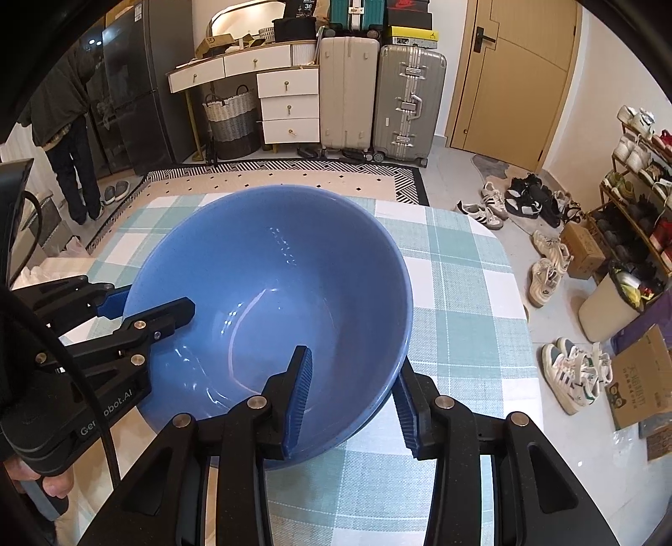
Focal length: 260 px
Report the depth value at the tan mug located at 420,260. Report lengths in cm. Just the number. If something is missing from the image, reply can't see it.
can't see it

is the point at 349,118 further away than 300 centimetres from cam
No

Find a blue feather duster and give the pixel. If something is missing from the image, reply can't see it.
can't see it

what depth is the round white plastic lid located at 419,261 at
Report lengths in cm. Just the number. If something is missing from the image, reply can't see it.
can't see it

What distance is there between the point at 510,313 and the point at 386,211? Report lengths in cm. Just the number.
25.1

